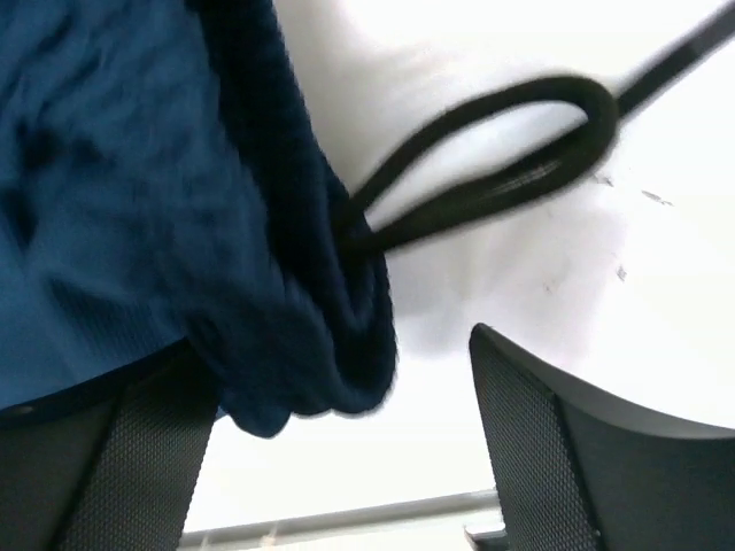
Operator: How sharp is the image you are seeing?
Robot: Rather blurry, especially the fabric.
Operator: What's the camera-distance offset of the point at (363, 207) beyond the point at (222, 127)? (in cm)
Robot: approximately 3.3cm
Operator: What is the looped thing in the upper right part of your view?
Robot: It is a dark cord, like a drawstring.
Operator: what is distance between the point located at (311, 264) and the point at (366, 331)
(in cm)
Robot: approximately 2.6cm
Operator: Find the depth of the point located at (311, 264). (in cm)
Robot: approximately 11.3cm
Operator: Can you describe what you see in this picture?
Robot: A piece of dark blue fabric with a dark cord looping out of its edge lies on a white surface, with my two dark gripper fingers at the bottom corners.
